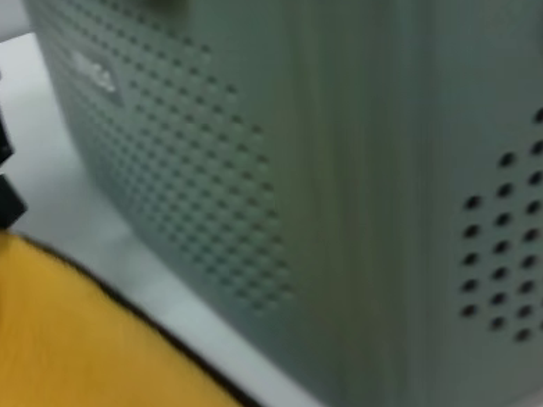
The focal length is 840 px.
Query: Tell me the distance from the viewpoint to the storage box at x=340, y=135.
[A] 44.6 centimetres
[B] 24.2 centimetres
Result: [B]
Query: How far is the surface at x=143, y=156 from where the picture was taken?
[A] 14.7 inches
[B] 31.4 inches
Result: [A]
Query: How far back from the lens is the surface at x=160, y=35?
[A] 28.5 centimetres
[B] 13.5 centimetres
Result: [A]
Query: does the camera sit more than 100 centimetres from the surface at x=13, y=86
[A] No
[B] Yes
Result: [A]
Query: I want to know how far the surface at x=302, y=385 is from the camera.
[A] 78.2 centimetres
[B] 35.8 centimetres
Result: [B]
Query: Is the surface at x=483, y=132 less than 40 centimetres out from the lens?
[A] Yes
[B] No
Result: [A]
